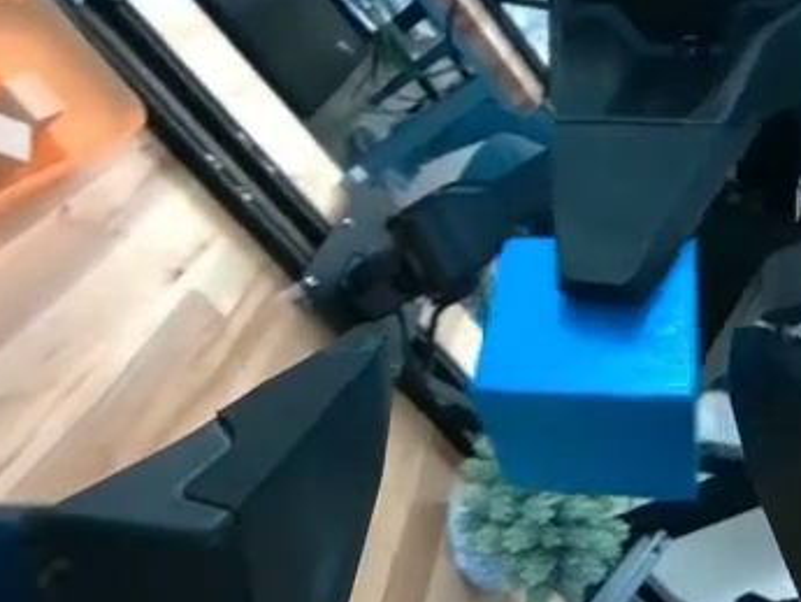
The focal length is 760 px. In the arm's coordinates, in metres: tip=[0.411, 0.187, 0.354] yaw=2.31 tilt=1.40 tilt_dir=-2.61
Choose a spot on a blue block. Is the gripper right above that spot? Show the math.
Blue block: at (588, 366)
Where the gripper would land: (576, 363)
Offset right in the picture ≈ -0.002 m
Offset up in the picture ≈ -0.004 m
Picture right, in the arm's axes = (cos(yaw), sin(yaw)) = (cos(2.31), sin(2.31)) = (-0.674, 0.739)
Picture up, in the arm's axes = (-sin(yaw), cos(yaw)) = (-0.739, -0.674)
Move = offset right × picture right + offset up × picture up = -0.002 × (-0.674, 0.739) + (-0.004) × (-0.739, -0.674) = (0.004, 0.001) m
Target = tip + move = (0.411, 0.187) + (0.004, 0.001) = (0.415, 0.188) m
Length of the move = √(0.004² + 0.001²) = 0.004 m
Lined up (within 0.02 m)? 0.004 < 0.02, so yes
